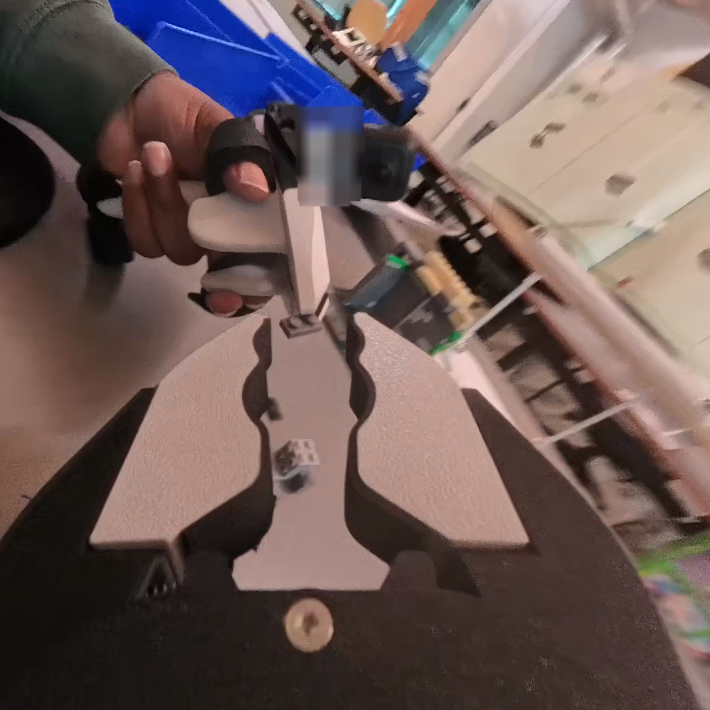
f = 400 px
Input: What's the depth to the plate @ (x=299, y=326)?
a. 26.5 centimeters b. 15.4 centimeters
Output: b. 15.4 centimeters
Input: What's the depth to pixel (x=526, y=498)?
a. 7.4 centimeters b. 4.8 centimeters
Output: a. 7.4 centimeters
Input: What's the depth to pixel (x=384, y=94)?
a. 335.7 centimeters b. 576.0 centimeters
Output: a. 335.7 centimeters
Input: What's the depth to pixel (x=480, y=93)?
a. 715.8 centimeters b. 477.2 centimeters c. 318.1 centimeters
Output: b. 477.2 centimeters
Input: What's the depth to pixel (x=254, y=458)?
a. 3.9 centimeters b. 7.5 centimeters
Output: b. 7.5 centimeters
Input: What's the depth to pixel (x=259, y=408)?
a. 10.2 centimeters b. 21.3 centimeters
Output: a. 10.2 centimeters
